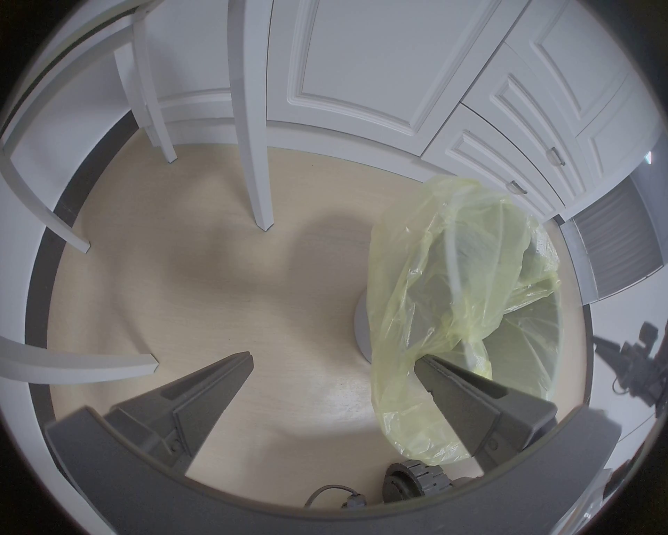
If you measured straight from pixel (348, 275) to pixel (265, 153) with a ruler, what would you get?
About 24.4 centimetres.
Distance, pixel (218, 280) to pixel (311, 409)?
About 26.8 centimetres.
Depth estimate for pixel (348, 275), please.
About 34.3 centimetres.
